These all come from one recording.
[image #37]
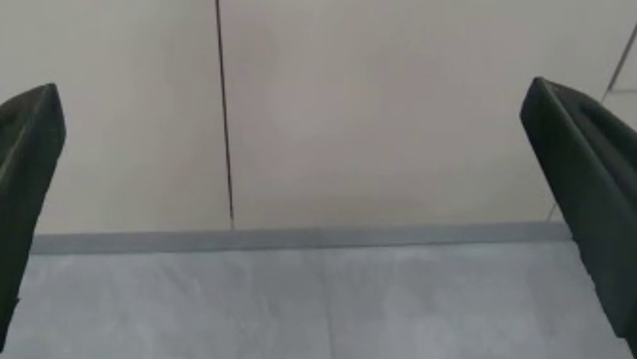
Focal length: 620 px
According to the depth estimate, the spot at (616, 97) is 61.3 cm from the camera.
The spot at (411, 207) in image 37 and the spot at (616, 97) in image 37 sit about 23.9 cm from each other.
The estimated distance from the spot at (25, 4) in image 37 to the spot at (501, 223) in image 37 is 57.6 cm.
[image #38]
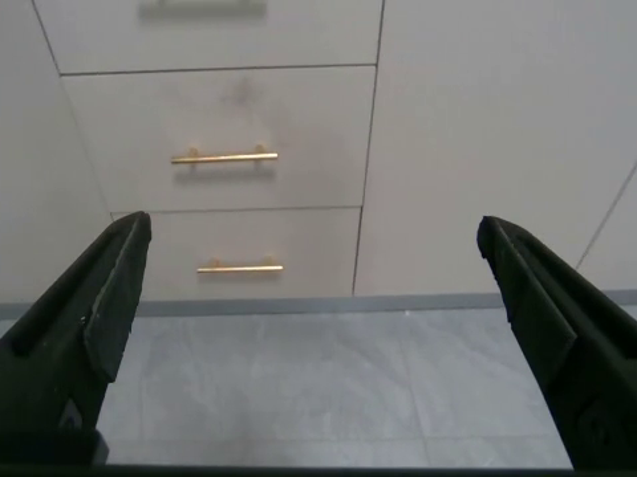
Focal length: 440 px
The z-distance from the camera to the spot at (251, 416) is 73.1 cm.
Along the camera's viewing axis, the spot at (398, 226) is 66.4 cm out.
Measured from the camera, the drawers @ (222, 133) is 54.0 cm away.
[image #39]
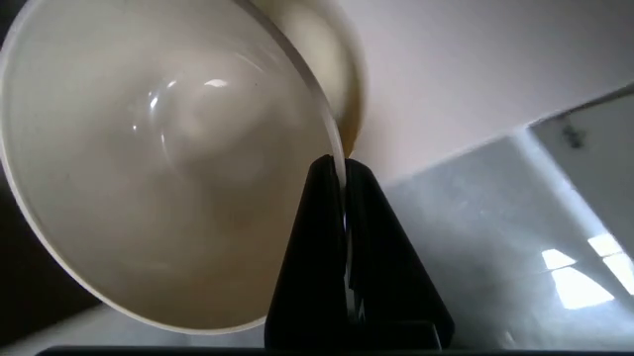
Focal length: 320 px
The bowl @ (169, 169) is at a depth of 20.0 cm.
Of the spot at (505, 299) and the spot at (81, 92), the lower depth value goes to the spot at (81, 92).
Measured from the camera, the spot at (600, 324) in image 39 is 49.1 cm away.
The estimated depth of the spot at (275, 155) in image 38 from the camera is 56.0 cm.
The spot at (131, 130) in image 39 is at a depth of 18.9 cm.
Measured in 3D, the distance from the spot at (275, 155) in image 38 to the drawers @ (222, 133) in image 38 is 7.3 cm.
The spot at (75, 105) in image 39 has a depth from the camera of 17.1 cm.
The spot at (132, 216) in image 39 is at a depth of 18.9 cm.
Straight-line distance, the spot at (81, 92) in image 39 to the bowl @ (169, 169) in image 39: 6.0 cm.
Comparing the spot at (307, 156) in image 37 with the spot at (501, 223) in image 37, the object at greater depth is the spot at (501, 223) in image 37.
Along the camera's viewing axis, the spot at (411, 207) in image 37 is 73.1 cm out.
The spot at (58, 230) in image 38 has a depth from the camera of 64.1 cm.
